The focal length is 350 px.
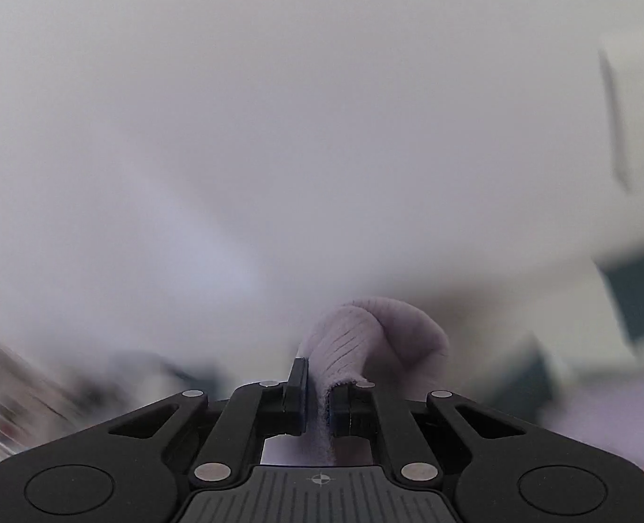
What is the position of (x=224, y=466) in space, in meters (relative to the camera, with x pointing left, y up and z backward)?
(0.018, -0.039, -0.057)

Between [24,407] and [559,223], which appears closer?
[559,223]

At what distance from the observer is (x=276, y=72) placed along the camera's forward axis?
174mm

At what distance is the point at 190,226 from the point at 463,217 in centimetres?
20.0

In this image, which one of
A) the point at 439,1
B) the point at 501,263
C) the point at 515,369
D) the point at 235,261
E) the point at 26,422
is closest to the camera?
the point at 439,1

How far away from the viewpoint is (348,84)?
0.175 meters

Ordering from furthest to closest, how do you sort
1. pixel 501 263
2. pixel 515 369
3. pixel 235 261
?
1. pixel 235 261
2. pixel 501 263
3. pixel 515 369

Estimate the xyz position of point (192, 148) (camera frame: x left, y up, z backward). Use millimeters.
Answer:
(85, 75, -214)

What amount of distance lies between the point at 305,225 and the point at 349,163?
2.31 inches

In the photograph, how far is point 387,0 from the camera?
0.139 meters

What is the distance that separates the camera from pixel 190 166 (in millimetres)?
224

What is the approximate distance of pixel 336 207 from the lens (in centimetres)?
23.3

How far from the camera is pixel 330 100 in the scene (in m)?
0.183

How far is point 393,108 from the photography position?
0.180 m

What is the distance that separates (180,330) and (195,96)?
26.9cm

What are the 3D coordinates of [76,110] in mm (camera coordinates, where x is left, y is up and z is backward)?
(176, 114, -193)

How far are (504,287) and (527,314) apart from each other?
31mm

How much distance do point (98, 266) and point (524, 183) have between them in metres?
0.384

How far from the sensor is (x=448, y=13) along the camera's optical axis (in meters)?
0.137

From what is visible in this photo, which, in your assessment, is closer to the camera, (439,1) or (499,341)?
(439,1)

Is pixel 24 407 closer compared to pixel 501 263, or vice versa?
pixel 501 263

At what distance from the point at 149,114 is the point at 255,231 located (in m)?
0.115

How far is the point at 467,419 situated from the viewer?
0.075 m
